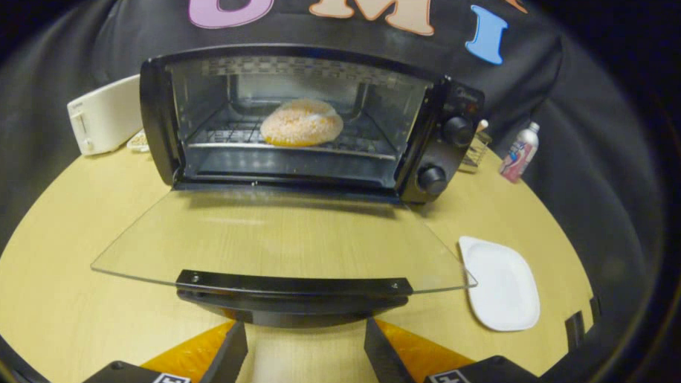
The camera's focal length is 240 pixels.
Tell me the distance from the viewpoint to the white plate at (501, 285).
23.0 cm
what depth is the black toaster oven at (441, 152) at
24.6 cm
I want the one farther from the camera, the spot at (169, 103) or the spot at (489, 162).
the spot at (489, 162)
